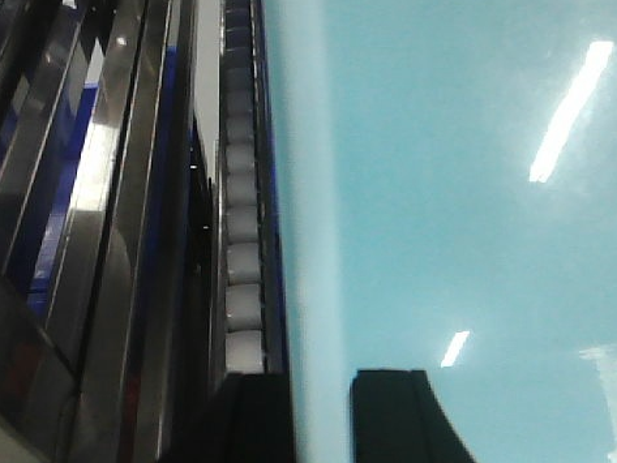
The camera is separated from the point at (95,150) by 19 inches.
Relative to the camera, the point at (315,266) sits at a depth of 4 inches.
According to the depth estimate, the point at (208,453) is 3 inches from the camera.
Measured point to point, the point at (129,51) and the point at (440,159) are 16 inches apart.
